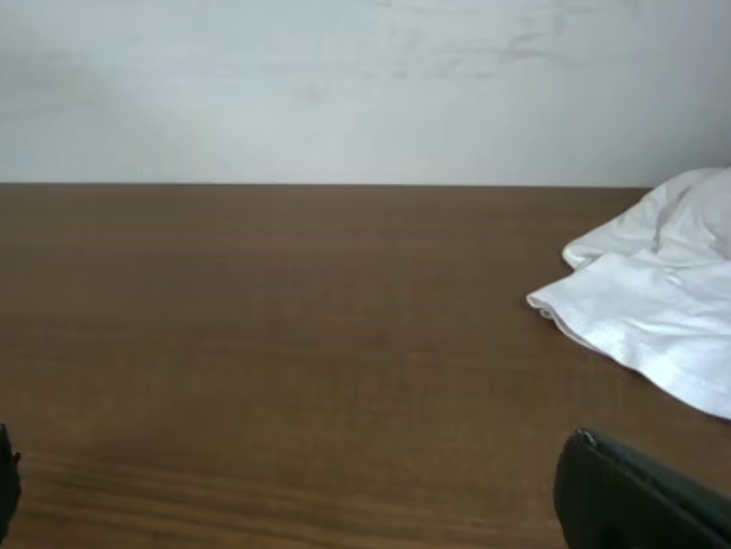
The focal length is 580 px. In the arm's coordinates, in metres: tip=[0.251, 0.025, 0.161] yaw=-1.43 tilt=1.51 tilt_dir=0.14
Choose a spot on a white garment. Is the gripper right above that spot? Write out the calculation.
White garment: pixel (710, 294)
Where the gripper would land: below the image
Gap right in the image ≈ 0.285 m
Gap up in the image ≈ 0.271 m
Image right, in the arm's axes = (cos(yaw), sin(yaw)) = (cos(-1.43), sin(-1.43)) = (0.140, -0.990)
Image up, in the arm's axes = (-sin(yaw), cos(yaw)) = (0.990, 0.140)
Move = gap right * image right + gap up * image up = 0.285 * (0.140, -0.990) + 0.271 * (0.990, 0.140) = (0.308, -0.244) m
Goal = tip + move = (0.251, 0.025) + (0.308, -0.244) = (0.559, -0.219) m
Length of the move = sqrt(0.308^2 + (-0.244)^2) = 0.393 m
Lined up (within 0.02 m)? 0.393 >= 0.02, so no
